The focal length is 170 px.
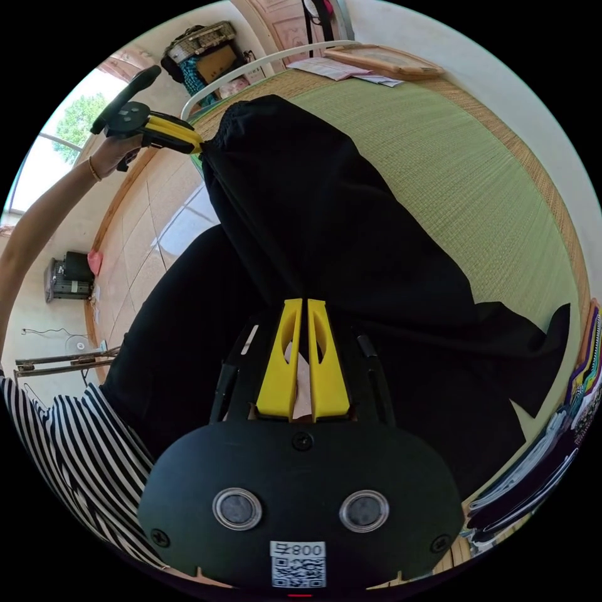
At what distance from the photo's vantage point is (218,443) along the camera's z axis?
42 mm

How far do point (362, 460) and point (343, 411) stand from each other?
0.021 meters

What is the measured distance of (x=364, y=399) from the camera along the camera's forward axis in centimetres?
6.2

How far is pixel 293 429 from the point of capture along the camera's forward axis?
48mm

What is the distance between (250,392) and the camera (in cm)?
6.4

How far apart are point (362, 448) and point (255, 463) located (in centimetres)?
3.3

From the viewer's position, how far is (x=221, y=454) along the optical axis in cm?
3.9

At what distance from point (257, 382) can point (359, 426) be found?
43 mm

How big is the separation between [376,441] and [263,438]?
3.6 centimetres

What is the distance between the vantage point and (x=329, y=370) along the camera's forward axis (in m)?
0.074

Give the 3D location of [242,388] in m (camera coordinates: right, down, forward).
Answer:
(-0.025, 0.033, 0.065)

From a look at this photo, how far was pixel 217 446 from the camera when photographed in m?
0.041

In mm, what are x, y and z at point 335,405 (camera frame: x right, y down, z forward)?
(12, 37, 61)

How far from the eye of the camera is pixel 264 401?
61mm

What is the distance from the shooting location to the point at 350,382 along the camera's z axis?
0.068m

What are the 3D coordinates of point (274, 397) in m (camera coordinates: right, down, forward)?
(-0.011, 0.035, 0.063)
